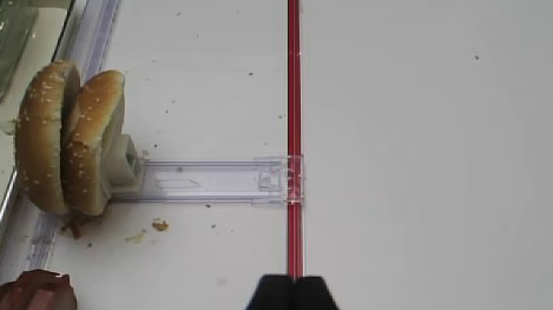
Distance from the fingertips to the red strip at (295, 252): 9.5 inches.
